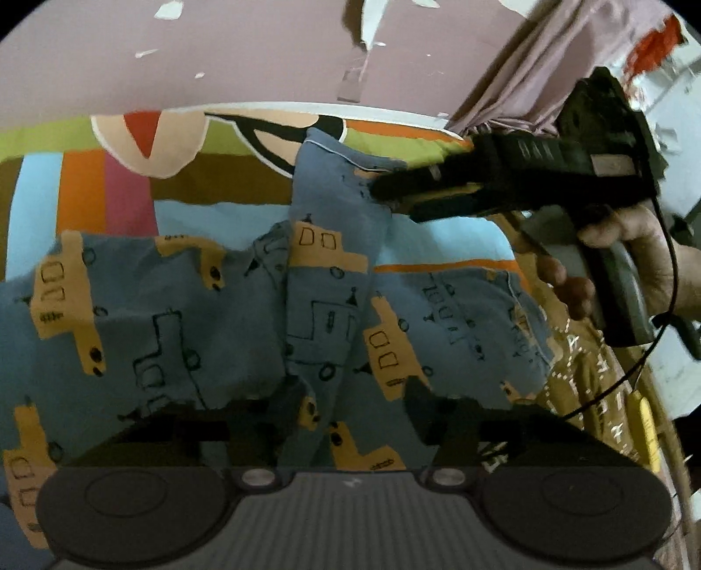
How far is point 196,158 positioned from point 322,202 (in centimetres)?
12.8

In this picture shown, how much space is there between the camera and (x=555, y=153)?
0.140 meters

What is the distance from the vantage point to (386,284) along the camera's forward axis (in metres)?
0.262

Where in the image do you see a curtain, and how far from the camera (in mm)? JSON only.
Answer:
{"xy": [530, 75], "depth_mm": 451}

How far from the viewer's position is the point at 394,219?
0.334m

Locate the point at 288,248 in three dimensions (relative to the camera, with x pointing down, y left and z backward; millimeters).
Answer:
(-38, 46, -220)

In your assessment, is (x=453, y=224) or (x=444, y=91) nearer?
(x=453, y=224)

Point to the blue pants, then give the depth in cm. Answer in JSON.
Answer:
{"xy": [184, 316], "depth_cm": 17.4}

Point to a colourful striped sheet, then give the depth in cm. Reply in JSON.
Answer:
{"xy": [110, 189], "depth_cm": 19.3}

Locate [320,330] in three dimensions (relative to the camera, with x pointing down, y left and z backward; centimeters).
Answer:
(1.7, 2.1, -19.9)

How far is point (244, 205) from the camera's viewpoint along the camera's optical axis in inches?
9.97

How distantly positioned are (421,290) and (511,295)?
0.129 meters

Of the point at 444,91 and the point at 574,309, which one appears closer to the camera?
the point at 574,309

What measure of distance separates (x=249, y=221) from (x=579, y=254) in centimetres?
25.1

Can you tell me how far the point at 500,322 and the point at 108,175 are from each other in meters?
0.386

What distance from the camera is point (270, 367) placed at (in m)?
0.180

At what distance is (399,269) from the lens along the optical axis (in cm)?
28.6

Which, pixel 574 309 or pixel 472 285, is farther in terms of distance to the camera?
pixel 472 285

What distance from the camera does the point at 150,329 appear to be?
0.155 meters

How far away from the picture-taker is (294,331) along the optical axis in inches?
7.59
